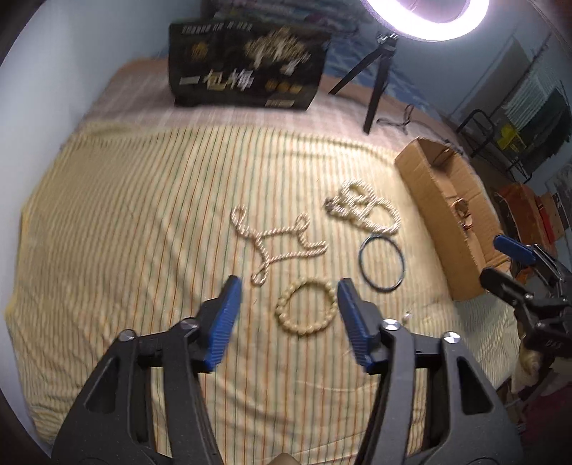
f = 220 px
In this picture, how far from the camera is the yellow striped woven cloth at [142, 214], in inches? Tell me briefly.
The z-distance from the camera to the yellow striped woven cloth at [142, 214] is 7.9 in.
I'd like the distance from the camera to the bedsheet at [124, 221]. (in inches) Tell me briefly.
Seen from the camera, the bedsheet at [124, 221] lies at a depth of 7.5 in.
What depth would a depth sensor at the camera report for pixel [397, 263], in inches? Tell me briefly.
The estimated depth of pixel [397, 263] from the camera is 9.8 in.
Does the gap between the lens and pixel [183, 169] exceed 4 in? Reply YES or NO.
YES
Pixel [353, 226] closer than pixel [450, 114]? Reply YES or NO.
YES
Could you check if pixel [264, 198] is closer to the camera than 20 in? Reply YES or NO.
YES
